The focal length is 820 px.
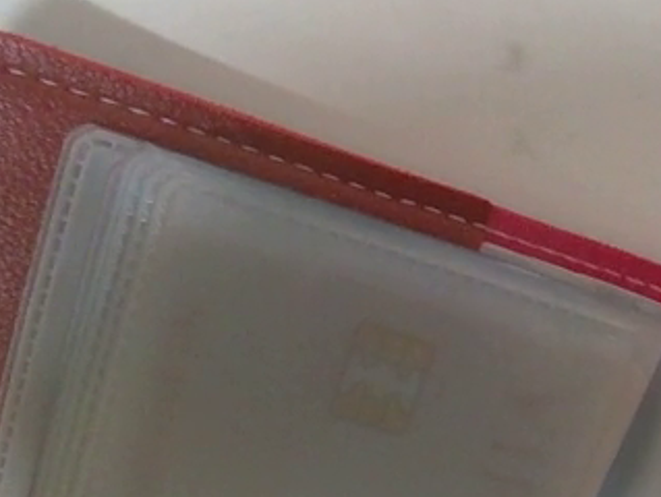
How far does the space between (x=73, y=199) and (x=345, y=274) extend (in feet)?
0.10

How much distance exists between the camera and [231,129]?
0.299 ft

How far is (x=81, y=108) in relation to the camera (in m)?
0.09

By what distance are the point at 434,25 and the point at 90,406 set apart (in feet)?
0.19

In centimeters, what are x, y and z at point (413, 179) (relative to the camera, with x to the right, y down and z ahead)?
(1.0, -0.8, 9.3)

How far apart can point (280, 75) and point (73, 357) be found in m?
0.04

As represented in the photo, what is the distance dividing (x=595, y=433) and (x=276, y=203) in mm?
47

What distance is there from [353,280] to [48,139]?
1.41 inches

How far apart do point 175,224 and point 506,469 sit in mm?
48

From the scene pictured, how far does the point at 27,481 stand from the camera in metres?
0.10

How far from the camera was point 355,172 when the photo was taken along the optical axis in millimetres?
92

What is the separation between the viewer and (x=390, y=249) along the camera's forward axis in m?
0.09

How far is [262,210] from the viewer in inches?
3.56

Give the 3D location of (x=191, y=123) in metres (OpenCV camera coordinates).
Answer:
(-0.015, -0.013, 0.091)

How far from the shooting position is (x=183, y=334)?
9.2 centimetres

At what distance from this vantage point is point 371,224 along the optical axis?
92 mm

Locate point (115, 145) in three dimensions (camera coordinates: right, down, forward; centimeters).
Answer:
(-2.3, -1.1, 9.0)

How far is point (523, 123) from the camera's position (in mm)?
94
